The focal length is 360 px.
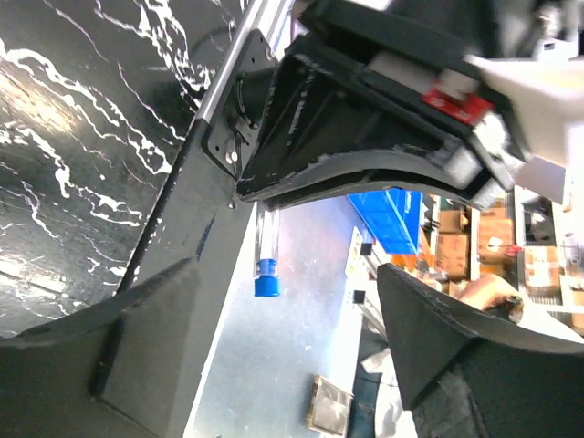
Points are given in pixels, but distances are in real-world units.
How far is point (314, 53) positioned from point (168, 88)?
0.773 feet

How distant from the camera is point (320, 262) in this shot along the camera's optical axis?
2.003ft

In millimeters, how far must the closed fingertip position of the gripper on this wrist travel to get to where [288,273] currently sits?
373

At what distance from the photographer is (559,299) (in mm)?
2938

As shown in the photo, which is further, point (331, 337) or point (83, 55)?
point (331, 337)

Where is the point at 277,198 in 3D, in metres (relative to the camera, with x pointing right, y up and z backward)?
(-0.008, 0.013, -0.194)

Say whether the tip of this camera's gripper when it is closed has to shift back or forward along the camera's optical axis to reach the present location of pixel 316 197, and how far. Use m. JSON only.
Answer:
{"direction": "forward", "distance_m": 0.036}

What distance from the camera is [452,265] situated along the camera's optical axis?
11.556 ft

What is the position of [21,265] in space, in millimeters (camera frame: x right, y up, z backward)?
(-178, -28, -230)

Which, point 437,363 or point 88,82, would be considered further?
point 88,82

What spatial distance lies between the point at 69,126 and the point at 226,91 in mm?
185

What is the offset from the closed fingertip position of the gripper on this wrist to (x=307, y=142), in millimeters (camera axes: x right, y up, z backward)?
(9, 56, -14)

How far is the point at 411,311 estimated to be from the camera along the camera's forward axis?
106 millimetres

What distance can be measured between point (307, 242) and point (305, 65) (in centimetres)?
42.7

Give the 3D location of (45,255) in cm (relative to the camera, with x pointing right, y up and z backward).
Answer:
(-17.1, -2.3, -24.3)

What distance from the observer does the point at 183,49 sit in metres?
0.356

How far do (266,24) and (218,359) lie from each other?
1.424ft

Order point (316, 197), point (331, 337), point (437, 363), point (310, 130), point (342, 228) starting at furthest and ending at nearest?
point (342, 228) > point (331, 337) > point (316, 197) > point (310, 130) > point (437, 363)

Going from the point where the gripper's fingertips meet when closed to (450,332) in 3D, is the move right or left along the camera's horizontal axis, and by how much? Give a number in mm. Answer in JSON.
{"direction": "right", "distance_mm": 38}

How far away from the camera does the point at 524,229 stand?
3.415 m

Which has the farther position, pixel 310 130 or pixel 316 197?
pixel 316 197

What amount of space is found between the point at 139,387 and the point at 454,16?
0.491 feet

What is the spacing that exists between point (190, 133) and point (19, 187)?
0.168 m

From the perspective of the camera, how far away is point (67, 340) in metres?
0.062

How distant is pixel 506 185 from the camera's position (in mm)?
137

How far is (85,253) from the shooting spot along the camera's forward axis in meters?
0.266

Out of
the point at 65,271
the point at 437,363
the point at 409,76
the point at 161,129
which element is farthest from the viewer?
the point at 161,129
